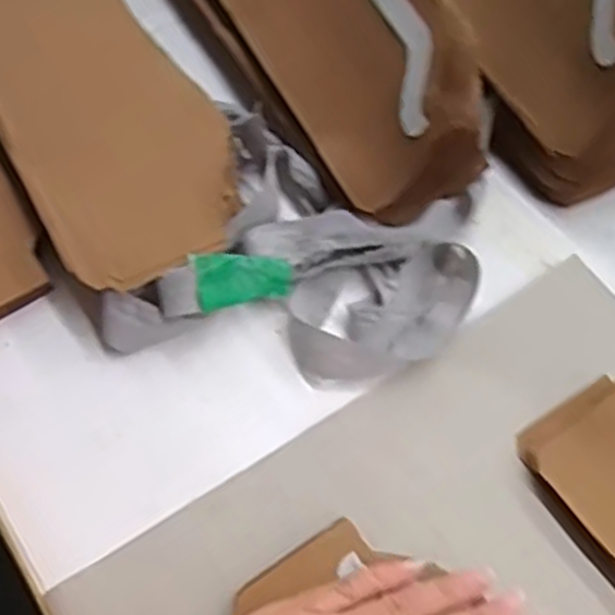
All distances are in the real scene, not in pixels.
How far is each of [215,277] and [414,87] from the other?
0.523ft

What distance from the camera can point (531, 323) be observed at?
0.491 metres

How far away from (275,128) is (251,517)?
0.274 meters

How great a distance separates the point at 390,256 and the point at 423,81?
104 mm

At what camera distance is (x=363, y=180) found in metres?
0.503

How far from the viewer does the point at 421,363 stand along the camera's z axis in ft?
1.575

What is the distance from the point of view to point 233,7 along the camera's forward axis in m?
0.583

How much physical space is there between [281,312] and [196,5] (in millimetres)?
278

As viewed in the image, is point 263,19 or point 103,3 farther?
point 103,3

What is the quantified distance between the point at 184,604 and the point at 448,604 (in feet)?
0.422

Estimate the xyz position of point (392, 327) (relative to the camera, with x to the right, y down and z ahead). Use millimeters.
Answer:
(50, 12, 488)

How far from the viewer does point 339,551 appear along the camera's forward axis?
409 millimetres

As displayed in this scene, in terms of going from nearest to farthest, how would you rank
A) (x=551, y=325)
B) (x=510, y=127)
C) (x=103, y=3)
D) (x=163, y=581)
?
(x=163, y=581)
(x=551, y=325)
(x=510, y=127)
(x=103, y=3)

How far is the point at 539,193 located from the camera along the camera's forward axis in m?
0.551

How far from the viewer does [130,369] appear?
48.4 cm

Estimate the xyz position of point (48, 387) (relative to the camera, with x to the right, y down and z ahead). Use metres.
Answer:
(-0.147, 0.046, 0.474)

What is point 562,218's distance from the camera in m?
0.545

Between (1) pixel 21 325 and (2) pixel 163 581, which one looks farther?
(1) pixel 21 325

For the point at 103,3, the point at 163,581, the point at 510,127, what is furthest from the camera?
the point at 103,3

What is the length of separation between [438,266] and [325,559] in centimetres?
20.5

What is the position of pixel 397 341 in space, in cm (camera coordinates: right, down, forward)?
(5.3, 2.0, 48.6)

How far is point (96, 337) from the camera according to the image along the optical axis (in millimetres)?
496

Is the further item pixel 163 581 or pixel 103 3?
pixel 103 3
